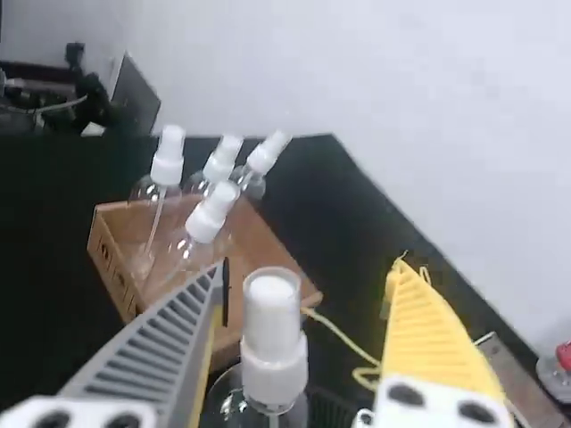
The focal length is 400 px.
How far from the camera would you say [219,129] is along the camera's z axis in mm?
1078

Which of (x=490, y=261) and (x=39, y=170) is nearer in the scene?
(x=39, y=170)

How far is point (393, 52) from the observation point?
2.288 feet

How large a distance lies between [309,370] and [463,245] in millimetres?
385

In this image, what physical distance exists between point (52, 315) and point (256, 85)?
0.752 metres

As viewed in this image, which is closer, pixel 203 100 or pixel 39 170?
pixel 39 170

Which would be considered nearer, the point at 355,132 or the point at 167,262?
the point at 167,262

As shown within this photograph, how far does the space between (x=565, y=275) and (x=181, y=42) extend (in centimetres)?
105.5

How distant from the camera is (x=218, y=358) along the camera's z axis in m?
0.354

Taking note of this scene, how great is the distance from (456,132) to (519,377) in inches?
14.31

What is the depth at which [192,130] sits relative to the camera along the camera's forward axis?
1169mm

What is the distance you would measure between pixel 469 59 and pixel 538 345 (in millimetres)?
439

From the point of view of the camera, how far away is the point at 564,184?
0.550 meters

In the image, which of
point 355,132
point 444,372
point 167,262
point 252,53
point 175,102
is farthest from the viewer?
point 175,102

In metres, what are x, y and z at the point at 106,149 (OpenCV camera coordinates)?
(-0.202, -0.072, 0.490)

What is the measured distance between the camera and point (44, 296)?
1.079ft

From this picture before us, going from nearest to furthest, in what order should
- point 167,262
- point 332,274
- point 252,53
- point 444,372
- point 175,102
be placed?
point 444,372
point 167,262
point 332,274
point 252,53
point 175,102

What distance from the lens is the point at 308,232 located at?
571mm

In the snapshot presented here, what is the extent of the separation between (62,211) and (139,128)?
3.666 feet

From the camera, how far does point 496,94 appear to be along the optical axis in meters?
0.593

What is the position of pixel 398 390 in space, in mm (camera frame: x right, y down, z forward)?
(23, 34, 77)

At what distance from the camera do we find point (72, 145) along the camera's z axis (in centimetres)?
47.1

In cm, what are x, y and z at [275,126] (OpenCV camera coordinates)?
(0.1, -19.0, 92.8)
